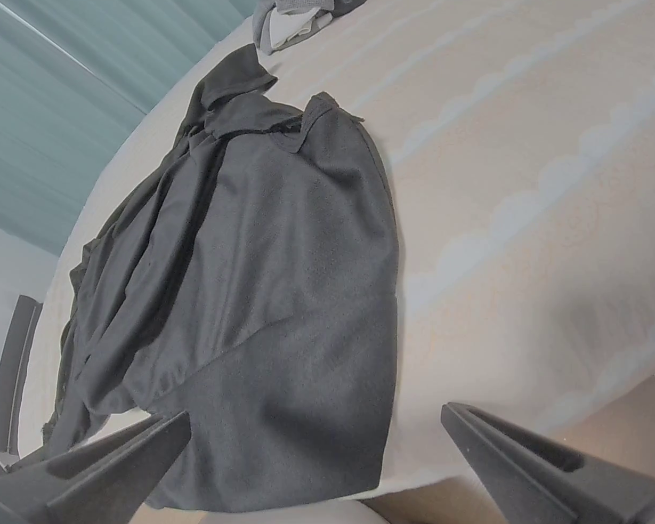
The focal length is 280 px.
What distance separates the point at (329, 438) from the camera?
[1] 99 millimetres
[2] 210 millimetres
1
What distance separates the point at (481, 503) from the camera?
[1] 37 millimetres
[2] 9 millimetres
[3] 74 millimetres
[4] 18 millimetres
3
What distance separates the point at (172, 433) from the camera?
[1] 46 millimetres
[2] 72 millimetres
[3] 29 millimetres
2
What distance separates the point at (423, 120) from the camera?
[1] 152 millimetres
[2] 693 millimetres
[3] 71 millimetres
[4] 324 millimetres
1
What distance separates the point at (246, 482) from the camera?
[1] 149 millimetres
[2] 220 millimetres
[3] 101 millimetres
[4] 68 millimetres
3
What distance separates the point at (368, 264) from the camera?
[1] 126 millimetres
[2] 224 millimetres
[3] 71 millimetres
1
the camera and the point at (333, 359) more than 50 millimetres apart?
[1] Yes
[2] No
1
